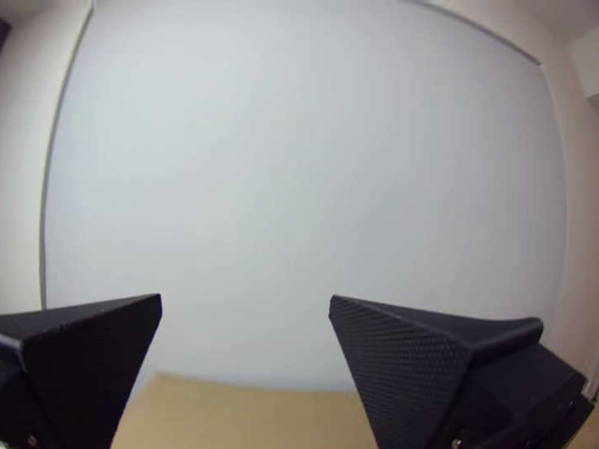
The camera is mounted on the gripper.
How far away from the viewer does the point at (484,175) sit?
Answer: Approximately 73.7cm
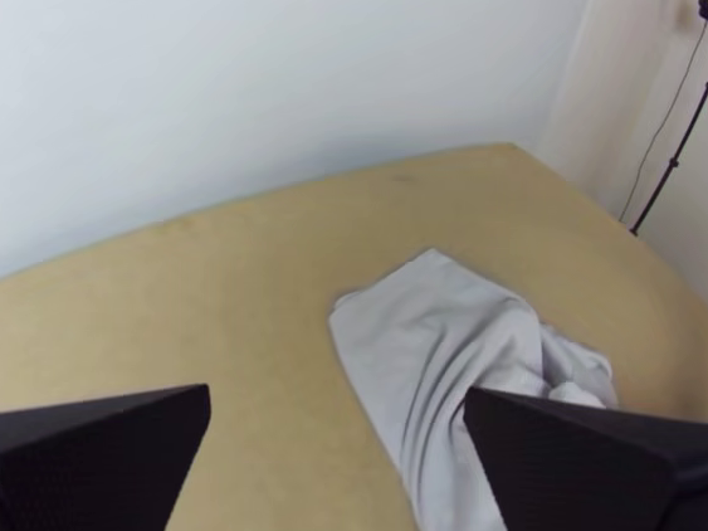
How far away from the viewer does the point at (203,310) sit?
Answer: Approximately 36.4cm
